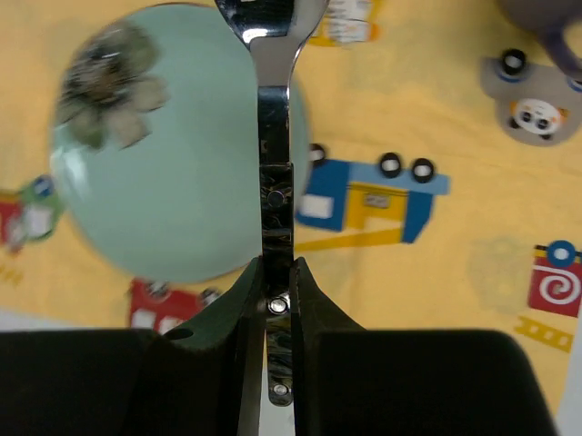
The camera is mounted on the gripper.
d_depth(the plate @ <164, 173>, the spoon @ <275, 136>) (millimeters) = 148
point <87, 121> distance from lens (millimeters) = 274
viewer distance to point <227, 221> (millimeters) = 265
